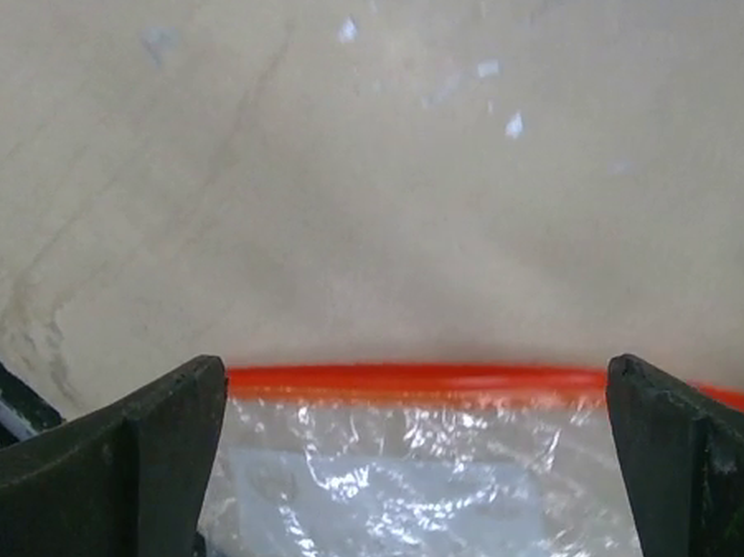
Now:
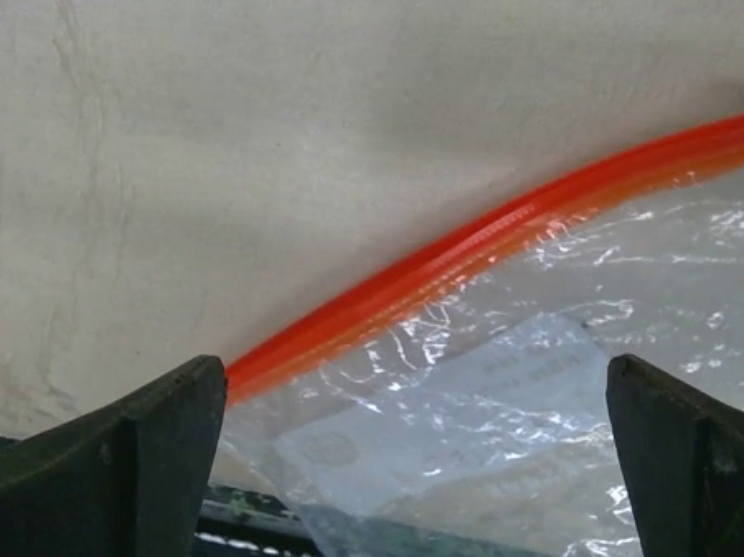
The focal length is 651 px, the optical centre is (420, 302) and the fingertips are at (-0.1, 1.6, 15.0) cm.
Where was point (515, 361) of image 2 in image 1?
[469, 490]
